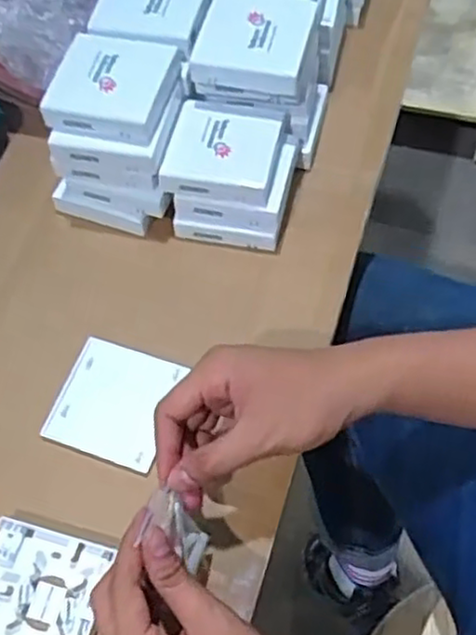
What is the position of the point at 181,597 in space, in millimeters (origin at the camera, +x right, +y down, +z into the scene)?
(-32, 158, 383)

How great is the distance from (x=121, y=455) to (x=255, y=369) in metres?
0.142

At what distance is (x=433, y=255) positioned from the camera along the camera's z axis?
1483mm

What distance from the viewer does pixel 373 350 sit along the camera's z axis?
42.3cm

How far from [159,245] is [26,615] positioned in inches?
11.91

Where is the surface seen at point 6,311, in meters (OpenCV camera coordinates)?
(-0.195, -0.004, 0.575)

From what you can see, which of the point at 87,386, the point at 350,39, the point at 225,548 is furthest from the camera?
the point at 350,39

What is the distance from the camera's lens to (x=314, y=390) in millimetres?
404

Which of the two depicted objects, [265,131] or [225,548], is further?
[265,131]

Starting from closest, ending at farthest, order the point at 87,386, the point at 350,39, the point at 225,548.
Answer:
the point at 225,548 → the point at 87,386 → the point at 350,39

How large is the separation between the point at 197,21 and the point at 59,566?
0.423 metres

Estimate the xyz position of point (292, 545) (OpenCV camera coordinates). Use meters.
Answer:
(0.087, 0.371, 1.117)

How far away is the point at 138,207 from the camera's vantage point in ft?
1.862

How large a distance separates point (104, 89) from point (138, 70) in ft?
0.108

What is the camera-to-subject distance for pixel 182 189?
0.547 m

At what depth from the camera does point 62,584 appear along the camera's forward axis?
450mm

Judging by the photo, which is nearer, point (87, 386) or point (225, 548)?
point (225, 548)

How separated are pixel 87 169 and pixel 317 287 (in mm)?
207

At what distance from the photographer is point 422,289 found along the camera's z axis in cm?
59.4

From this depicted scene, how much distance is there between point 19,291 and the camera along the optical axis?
581mm

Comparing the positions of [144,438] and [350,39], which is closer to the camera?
[144,438]

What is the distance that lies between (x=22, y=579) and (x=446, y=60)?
4.830 feet

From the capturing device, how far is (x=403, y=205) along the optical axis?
1.519 m
